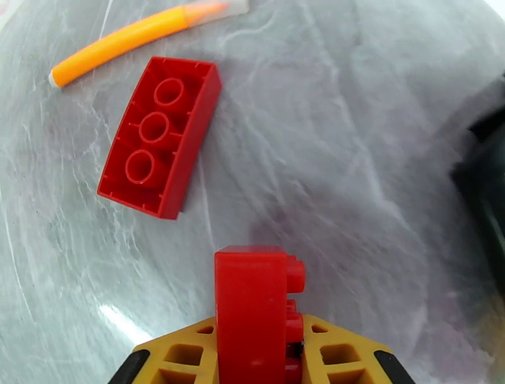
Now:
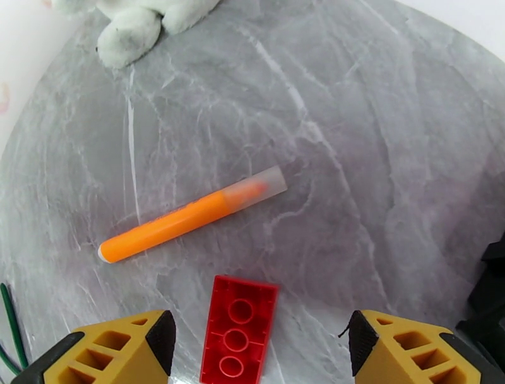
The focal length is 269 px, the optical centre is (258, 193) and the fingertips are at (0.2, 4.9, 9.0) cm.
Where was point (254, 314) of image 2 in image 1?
[183, 93]
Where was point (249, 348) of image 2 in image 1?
[167, 140]
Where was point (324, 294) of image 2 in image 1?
[275, 106]
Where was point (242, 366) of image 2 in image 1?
[152, 165]
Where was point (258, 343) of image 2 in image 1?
[178, 134]
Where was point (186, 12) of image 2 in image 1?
out of view
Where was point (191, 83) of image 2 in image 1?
out of view
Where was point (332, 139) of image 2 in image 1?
out of view
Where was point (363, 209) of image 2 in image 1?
[327, 39]
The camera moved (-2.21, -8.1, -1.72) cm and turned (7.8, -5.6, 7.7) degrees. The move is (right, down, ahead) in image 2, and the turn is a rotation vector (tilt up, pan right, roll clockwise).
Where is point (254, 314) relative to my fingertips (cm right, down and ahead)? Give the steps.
In image 1: (183, 93)
Lens distortion: too large to triangulate
Depth by eye ≈ 12.3 cm
Right of the camera ≈ -0.2 cm
Down from the camera ≈ 6.0 cm
Offset = (right, down, depth) - fingertips = (-0.2, 6.0, 12.3) - (0.2, 4.9, 9.0) = (-0.4, 1.1, 3.3) cm
Between the fingers? no
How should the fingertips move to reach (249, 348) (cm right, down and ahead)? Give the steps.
In image 1: (167, 140)
Lens distortion: too large to triangulate
Depth by eye ≈ 11.9 cm
Right of the camera ≈ -0.5 cm
Down from the camera ≈ 7.9 cm
Offset = (right, down, depth) - fingertips = (-0.5, 7.9, 11.9) - (0.2, 4.9, 9.0) = (-0.7, 3.0, 2.9) cm
Between the fingers? no
